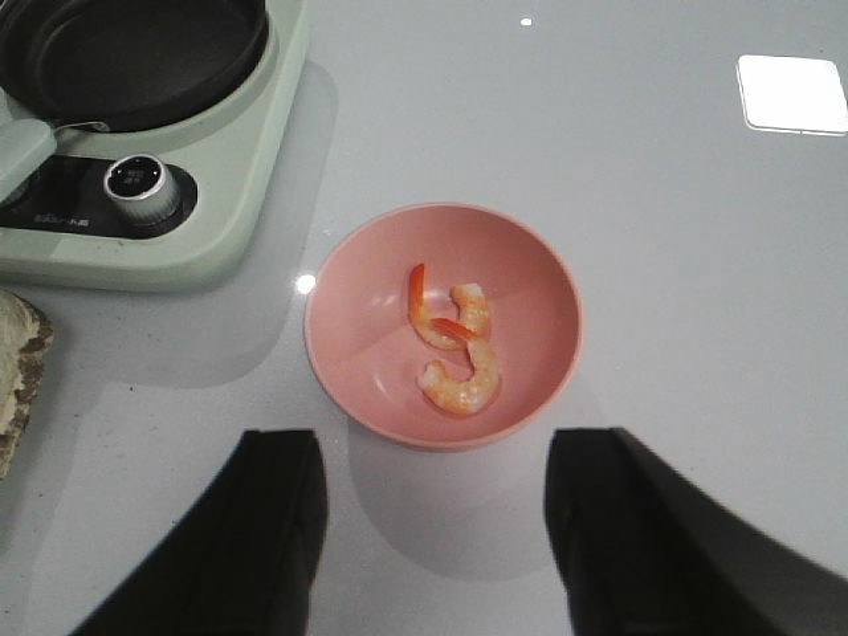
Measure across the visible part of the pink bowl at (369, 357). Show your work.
Actual size ≈ 13.4 cm
Edge pixels: (305, 325), (581, 325)
Size in the image = 581 - 305 = 276 px
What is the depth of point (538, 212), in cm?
42.2
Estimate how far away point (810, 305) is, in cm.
38.3
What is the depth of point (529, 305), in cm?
35.4
